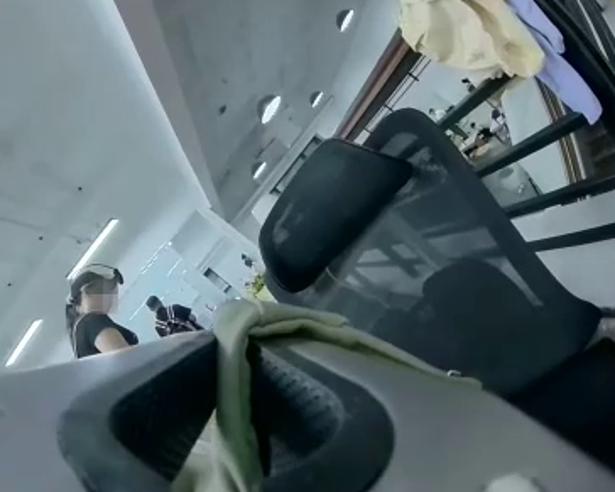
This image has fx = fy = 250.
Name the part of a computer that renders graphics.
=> The graphics card (GPU)
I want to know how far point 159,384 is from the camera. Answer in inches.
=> 2.5
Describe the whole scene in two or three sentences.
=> The view is tilted and shows an indoor room with white walls, ceiling lights and a black mesh office chair. A green cloth strip lies over a dark object with an opening in the foreground, and pale yellow and lavender cloths hang at the upper right. People in dark tops are in the background on the left.
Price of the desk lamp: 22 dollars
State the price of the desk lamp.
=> 22 dollars
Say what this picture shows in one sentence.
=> It shows a tilted view of a bright indoor room with a black mesh chair, a green cloth in the foreground and people in the background.
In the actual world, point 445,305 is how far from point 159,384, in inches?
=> 18.6
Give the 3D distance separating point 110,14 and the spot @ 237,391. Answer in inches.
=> 64.4
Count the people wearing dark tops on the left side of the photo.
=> Two people
